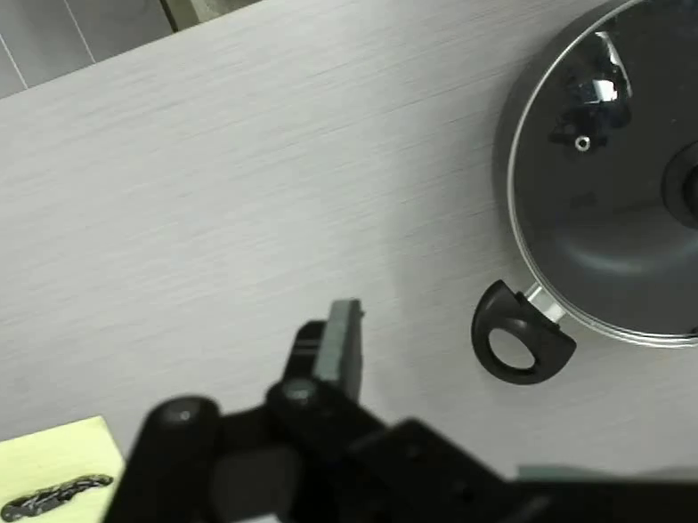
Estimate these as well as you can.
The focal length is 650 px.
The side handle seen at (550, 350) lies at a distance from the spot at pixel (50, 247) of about 45.0 centimetres.
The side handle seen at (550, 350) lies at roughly 48.0 centimetres from the camera.
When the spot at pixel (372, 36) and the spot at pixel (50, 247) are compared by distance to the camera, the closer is the spot at pixel (372, 36).
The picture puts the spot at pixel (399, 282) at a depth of 59.4 centimetres.
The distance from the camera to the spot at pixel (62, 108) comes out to 57.1 centimetres.
